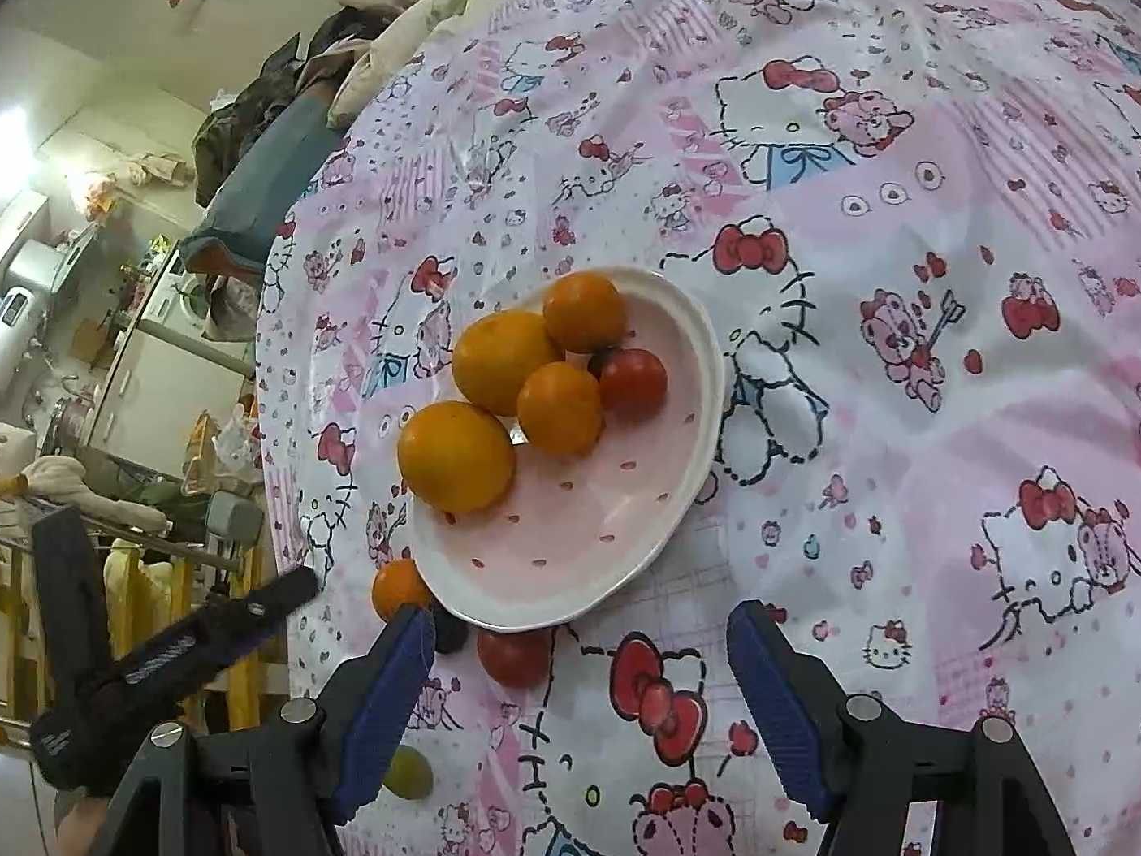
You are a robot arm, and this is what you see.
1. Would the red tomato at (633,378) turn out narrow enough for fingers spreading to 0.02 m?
No
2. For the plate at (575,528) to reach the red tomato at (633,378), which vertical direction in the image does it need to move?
Up
